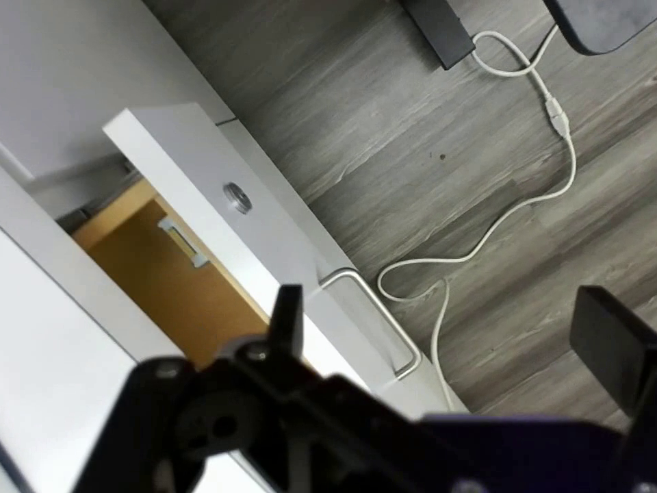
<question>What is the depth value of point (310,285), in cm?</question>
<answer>35.8 centimetres from the camera.</answer>
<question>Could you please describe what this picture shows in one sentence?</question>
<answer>A cabinet with an open drawer stands beside a wood-look floor with a cable running across it, and parts of a black gripper are visible in the foreground.</answer>
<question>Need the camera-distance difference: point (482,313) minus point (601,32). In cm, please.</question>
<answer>88.0 centimetres, approximately.</answer>
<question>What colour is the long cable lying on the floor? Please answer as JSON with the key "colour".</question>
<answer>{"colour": "white"}</answer>
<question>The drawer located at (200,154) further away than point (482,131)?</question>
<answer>No.</answer>
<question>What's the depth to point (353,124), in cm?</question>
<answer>About 107.0 centimetres.</answer>
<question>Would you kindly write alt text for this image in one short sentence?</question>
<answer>An open cabinet drawer seen from above, past a robot gripper.</answer>
